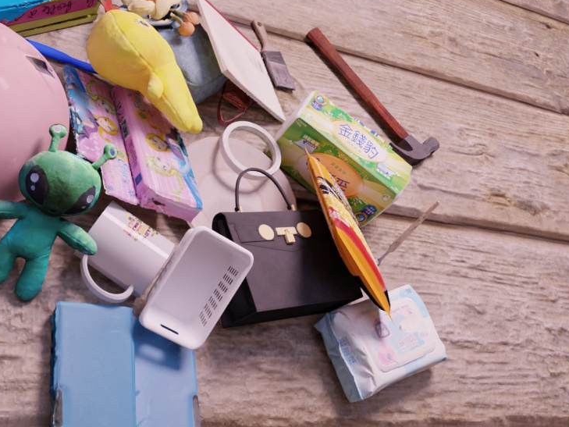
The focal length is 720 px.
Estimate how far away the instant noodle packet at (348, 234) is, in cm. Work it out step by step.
Opposite edges: (311, 154), (384, 311)
Physical size across the line of sight ≈ 22.8 cm
Apparent size = sqrt((384 - 311)^2 + (311 - 154)^2) = 173 px
Distance = focal length * physical size / apparent size = 720 * 22.8 / 173 = 94.9 cm
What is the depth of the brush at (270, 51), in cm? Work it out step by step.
Opposite edges: (254, 20), (287, 91)
Physical size across the line of sight ≈ 13.1 cm
Apparent size = sqrt((287 - 254)^2 + (91 - 20)^2) = 78 px
Distance = focal length * physical size / apparent size = 720 * 13.1 / 78 = 120.9 cm
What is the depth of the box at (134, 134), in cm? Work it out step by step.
Opposite edges: (64, 68), (202, 208)
Physical size across the line of sight ≈ 24.6 cm
Apparent size = sqrt((202 - 64)^2 + (208 - 68)^2) = 197 px
Distance = focal length * physical size / apparent size = 720 * 24.6 / 197 = 89.9 cm
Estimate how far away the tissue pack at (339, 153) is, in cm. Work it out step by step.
Opposite edges: (286, 120), (395, 200)
Physical size across the line of sight ≈ 20.4 cm
Apparent size = sqrt((395 - 286)^2 + (200 - 120)^2) = 135 px
Distance = focal length * physical size / apparent size = 720 * 20.4 / 135 = 108.8 cm
